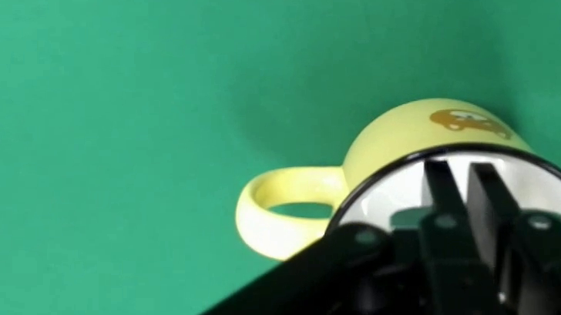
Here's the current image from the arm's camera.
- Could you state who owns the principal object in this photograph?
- The photograph cannot show that.
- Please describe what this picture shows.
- A black gripper reaches into the opening of a pale yellow mug with a dark rim and a brown design, set against a plain green surface.
- How far away from the viewer does the mug located at (x=403, y=132) sit? Report lengths in cm. A rough figure will do.
- 19 cm
- How far off is the mug located at (x=403, y=132) from the surface at (x=406, y=165)? Report lengths in cm. A rough figure will do.
- 3 cm
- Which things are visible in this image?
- A mug, a black gripper and a green surface.
